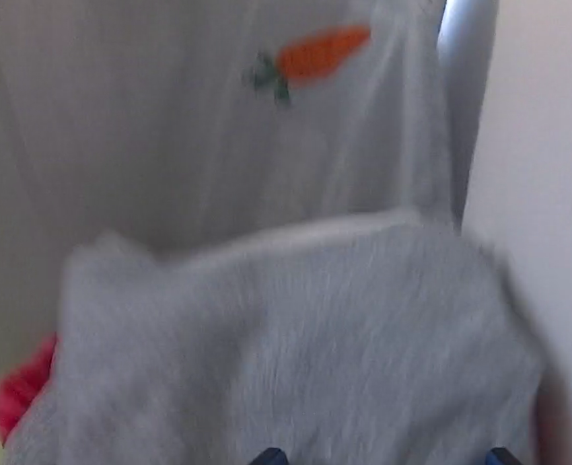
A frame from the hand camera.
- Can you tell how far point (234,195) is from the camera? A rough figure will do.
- Somewhere near 11 inches.
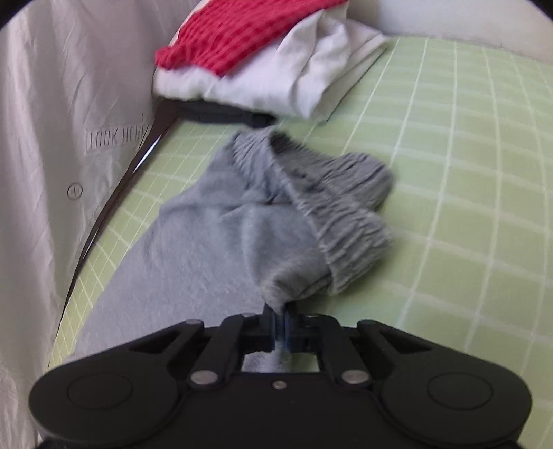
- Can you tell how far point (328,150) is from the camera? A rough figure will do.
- Somewhere near 9 inches.
